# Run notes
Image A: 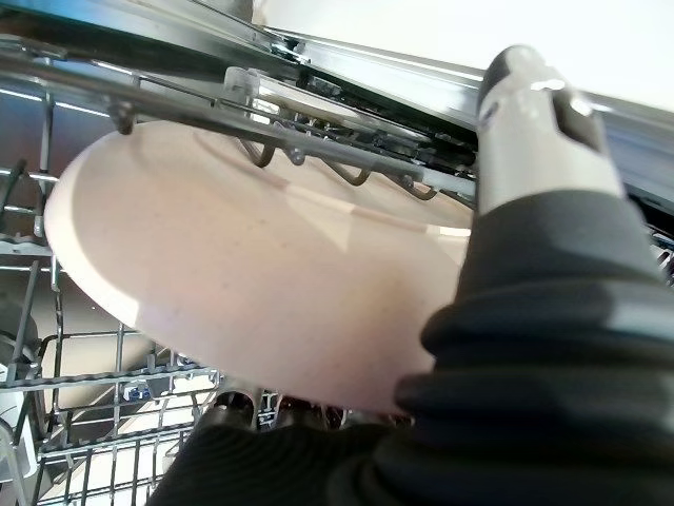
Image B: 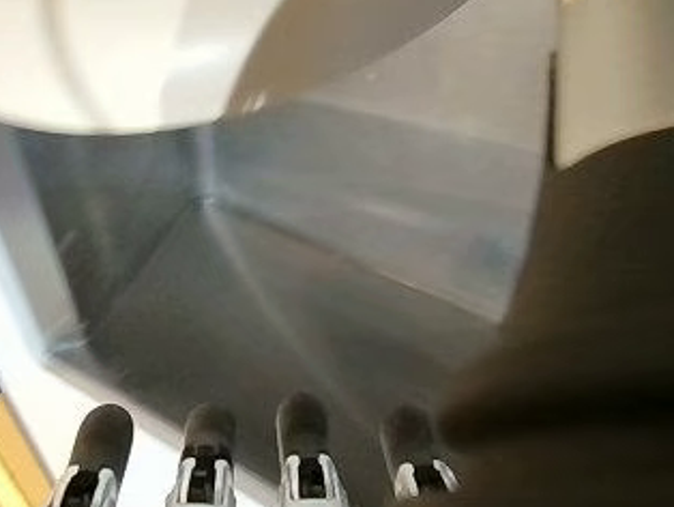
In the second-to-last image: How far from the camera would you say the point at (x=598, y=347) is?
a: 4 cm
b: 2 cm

a

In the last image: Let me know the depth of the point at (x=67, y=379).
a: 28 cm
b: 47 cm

b

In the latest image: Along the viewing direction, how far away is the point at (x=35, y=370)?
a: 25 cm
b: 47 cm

b

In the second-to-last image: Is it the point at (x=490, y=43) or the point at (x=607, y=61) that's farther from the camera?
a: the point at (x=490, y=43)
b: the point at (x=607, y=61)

a

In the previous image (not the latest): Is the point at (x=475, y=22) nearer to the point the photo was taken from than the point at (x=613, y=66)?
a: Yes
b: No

b

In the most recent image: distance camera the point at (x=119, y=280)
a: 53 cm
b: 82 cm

a

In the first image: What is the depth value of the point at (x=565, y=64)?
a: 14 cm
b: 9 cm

a

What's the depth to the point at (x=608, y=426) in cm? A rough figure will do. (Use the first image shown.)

4 cm

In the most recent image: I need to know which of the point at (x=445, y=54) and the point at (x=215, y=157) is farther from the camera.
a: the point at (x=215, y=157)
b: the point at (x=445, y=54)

a

